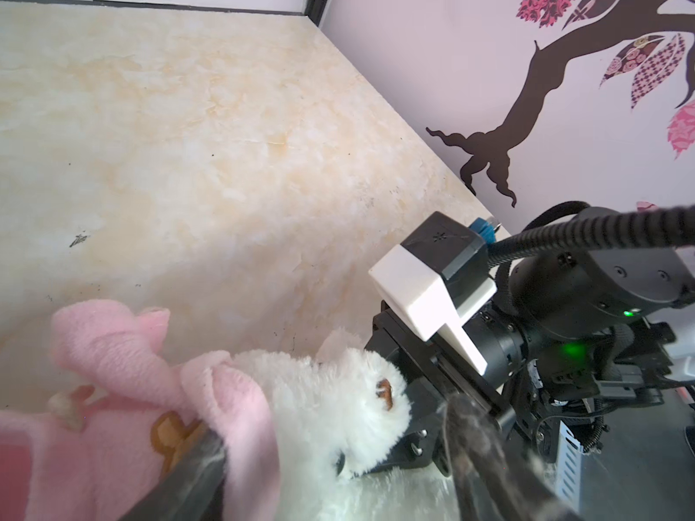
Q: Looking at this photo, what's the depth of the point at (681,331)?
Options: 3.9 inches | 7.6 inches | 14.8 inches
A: 7.6 inches
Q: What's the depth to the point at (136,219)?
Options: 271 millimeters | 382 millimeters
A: 271 millimeters
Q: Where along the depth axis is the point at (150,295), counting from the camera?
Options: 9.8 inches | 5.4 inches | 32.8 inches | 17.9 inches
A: 9.8 inches
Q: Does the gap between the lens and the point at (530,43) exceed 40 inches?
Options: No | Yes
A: No
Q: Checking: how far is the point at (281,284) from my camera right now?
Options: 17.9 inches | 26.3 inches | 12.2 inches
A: 12.2 inches
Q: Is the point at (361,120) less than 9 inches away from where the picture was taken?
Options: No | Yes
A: No
